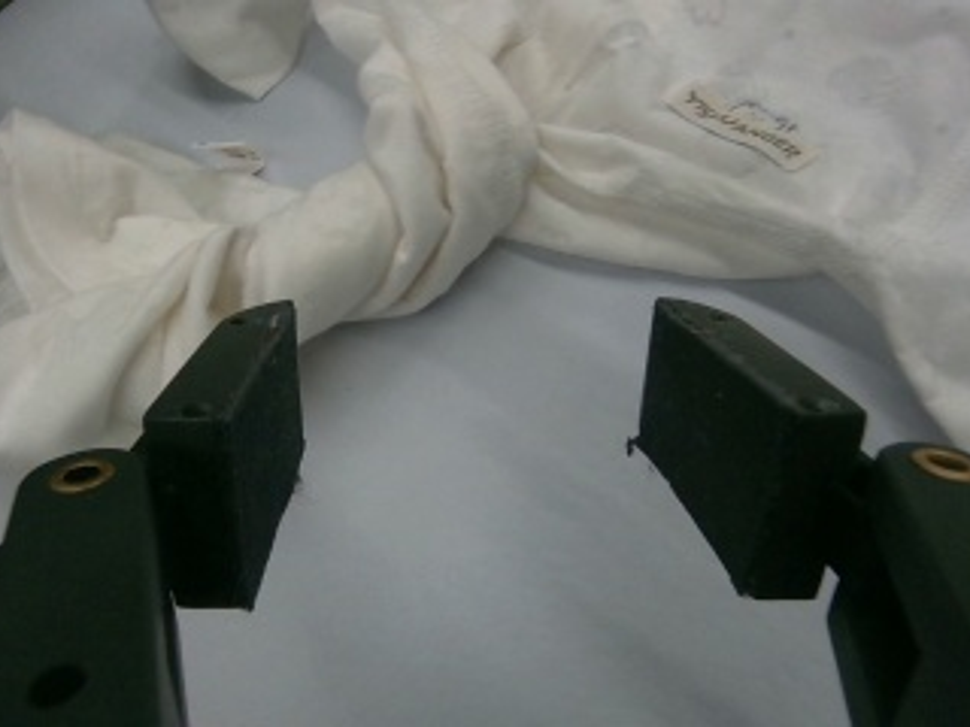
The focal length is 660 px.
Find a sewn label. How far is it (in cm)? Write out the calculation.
Position in the image: (741, 122)
Edges: (677, 88), (812, 156)
Span in pixels = √((812 - 677)² + (156 - 88)²) = 151 px
Actual span ≈ 4.3 cm
Depth = focal length × actual span / span in pixels = 660 × 4.3 / 151 = 18.8 cm
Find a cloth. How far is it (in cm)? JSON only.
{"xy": [698, 137], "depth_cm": 18.4}
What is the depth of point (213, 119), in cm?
26.0
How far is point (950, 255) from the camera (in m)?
0.152
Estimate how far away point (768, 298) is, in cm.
16.2
